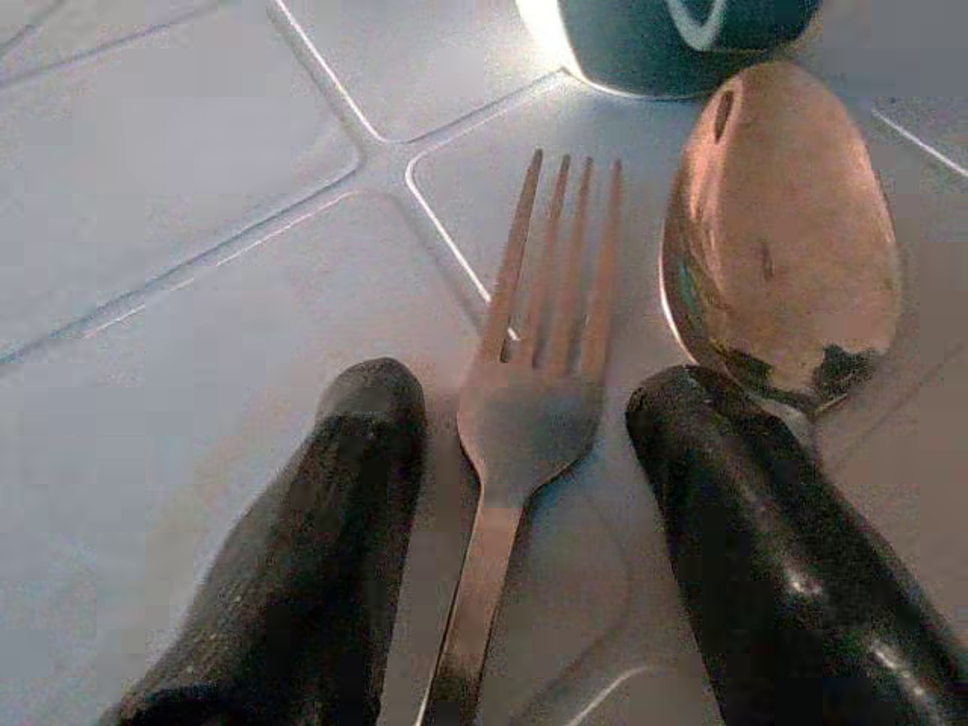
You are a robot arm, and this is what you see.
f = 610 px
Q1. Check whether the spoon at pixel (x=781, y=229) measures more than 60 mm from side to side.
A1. No

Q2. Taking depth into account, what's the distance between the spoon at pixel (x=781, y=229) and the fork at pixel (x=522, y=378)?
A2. About 5.1 cm

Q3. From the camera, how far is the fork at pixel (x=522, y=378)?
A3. About 10.3 cm

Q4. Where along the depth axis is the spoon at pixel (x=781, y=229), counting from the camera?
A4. About 10.4 cm

